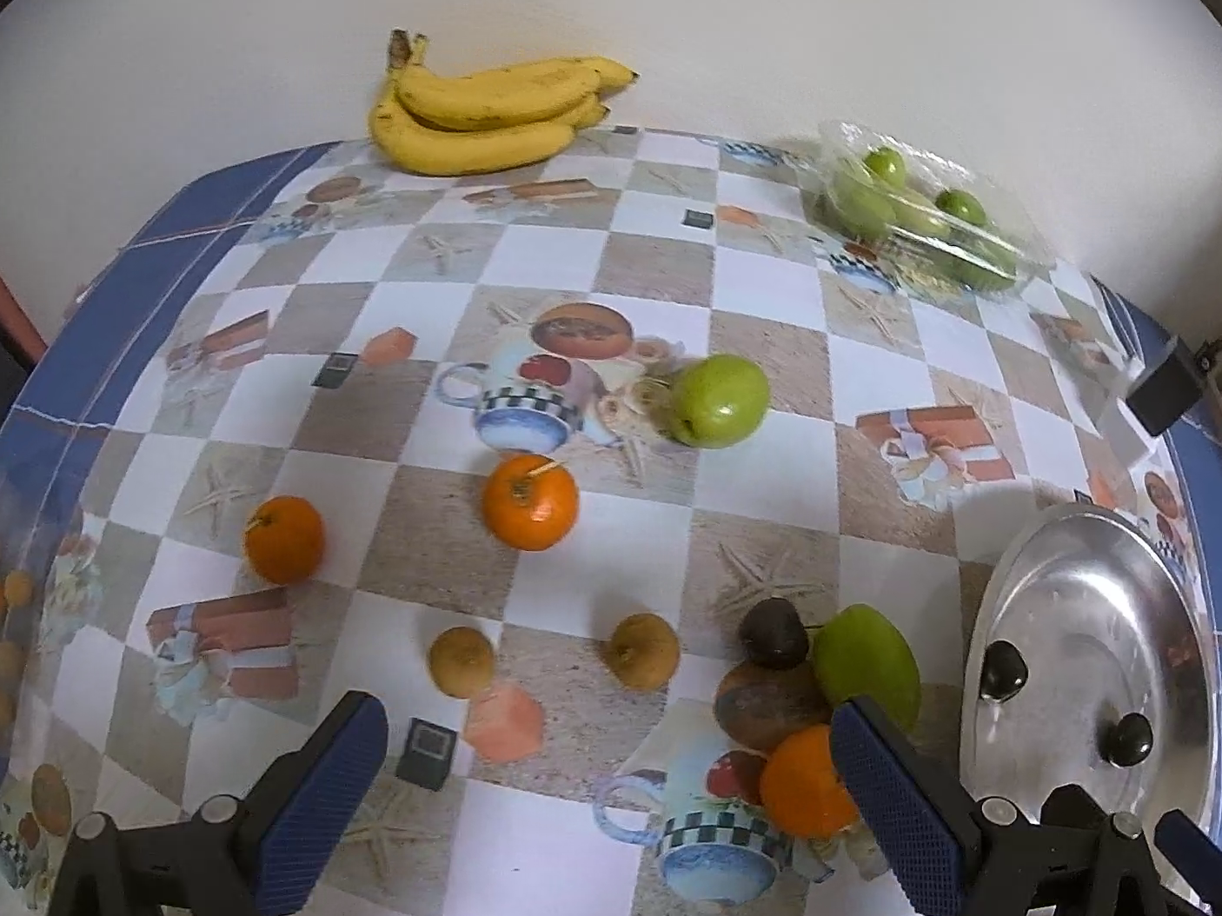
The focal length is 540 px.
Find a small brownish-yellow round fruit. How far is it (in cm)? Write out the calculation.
Position in the image: (640, 654)
Endpoints: (617, 625), (669, 678)
Size in the image = sqrt((669 - 617)^2 + (678 - 625)^2) = 74 px
True size: about 2.6 cm
Depth = focal length * true size / size in the image = 540 * 2.6 / 74 = 19.0 cm
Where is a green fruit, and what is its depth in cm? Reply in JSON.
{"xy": [862, 654], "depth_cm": 16.8}
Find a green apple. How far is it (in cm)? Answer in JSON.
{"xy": [722, 395], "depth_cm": 20.9}
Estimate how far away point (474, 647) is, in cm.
17.8
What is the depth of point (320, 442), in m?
0.24
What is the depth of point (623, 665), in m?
0.18
